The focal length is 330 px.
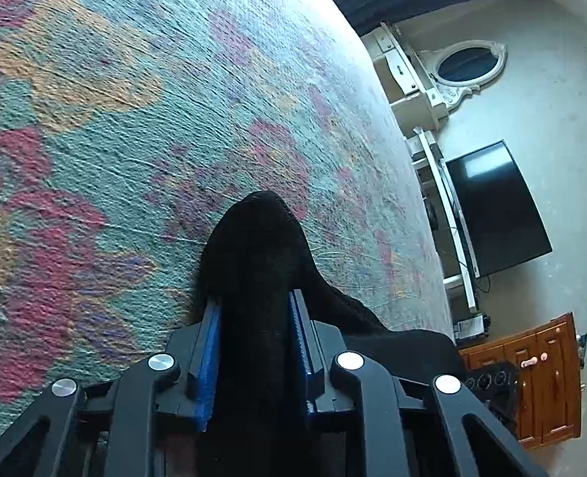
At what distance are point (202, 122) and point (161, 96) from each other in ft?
0.10

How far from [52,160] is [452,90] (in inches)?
118.64

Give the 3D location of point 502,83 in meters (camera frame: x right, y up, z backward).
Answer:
(1.855, 1.261, -2.143)

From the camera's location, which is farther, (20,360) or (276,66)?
(276,66)

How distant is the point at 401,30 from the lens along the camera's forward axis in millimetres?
2754

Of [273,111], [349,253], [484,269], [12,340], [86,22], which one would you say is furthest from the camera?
[484,269]

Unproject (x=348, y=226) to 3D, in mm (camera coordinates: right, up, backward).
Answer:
(55, 11, -325)

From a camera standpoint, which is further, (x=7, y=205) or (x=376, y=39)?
(x=376, y=39)

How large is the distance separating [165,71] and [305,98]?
20.2cm

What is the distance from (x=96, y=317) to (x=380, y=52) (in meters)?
3.05

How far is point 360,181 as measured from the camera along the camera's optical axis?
0.41 m

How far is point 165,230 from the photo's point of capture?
13.4 cm

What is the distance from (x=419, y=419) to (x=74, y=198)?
0.13 meters

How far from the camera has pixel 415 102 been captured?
2.18 meters

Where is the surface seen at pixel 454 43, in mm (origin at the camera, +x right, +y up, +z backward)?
(1673, 1866, -2521)

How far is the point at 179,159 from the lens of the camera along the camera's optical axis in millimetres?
149

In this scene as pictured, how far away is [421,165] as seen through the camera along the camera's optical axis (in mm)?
2101

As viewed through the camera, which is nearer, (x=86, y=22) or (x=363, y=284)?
(x=86, y=22)

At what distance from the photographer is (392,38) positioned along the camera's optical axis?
2.44m

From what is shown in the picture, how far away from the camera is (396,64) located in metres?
2.31

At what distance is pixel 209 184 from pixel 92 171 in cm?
6.7

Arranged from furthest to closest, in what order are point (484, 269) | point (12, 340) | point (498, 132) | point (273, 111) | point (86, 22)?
1. point (498, 132)
2. point (484, 269)
3. point (273, 111)
4. point (86, 22)
5. point (12, 340)

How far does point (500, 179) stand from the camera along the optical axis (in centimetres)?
180.8
